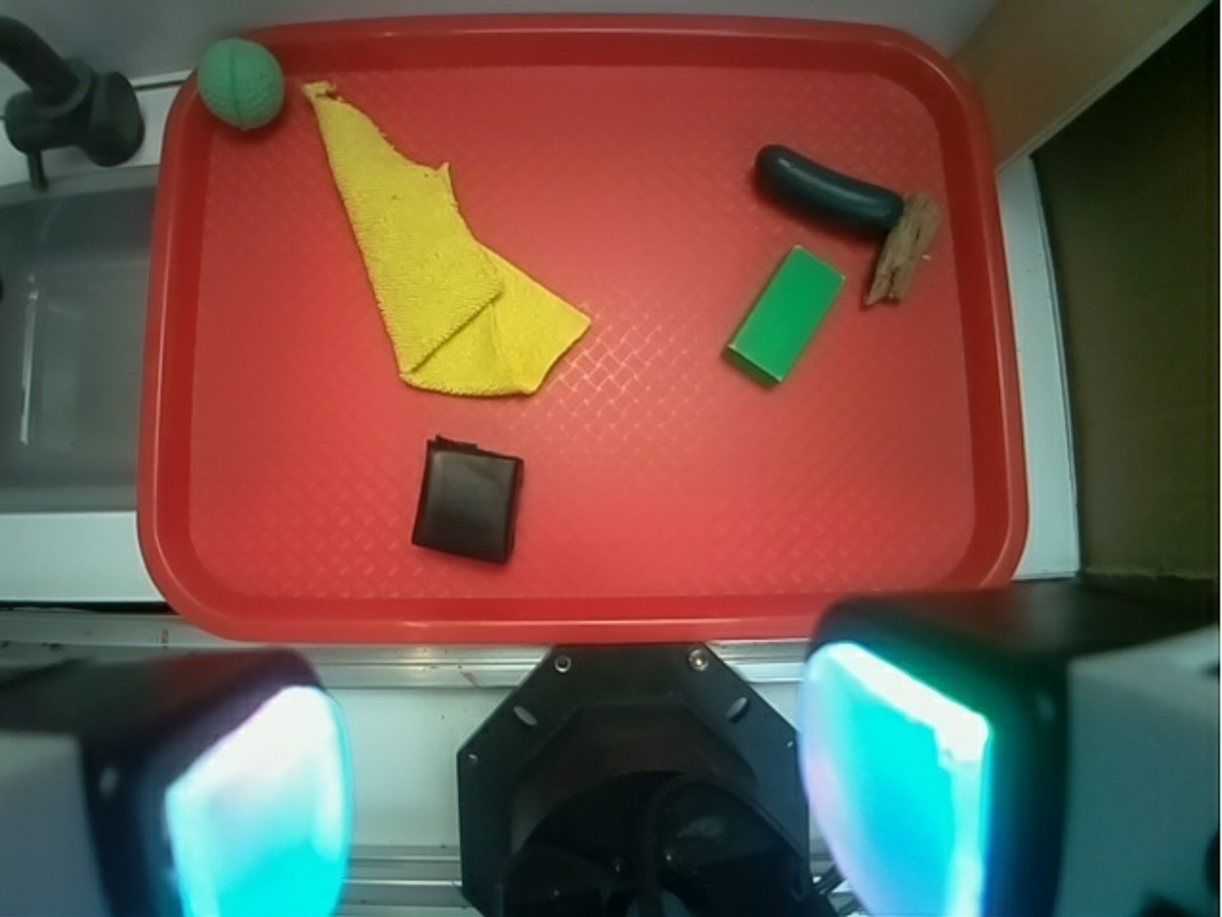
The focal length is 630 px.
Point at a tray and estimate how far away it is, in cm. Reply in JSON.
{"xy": [764, 553], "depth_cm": 28.8}
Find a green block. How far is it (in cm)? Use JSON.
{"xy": [785, 314], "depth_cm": 28.7}
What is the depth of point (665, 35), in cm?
29.3
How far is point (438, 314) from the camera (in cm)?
29.0
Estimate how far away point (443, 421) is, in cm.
29.2
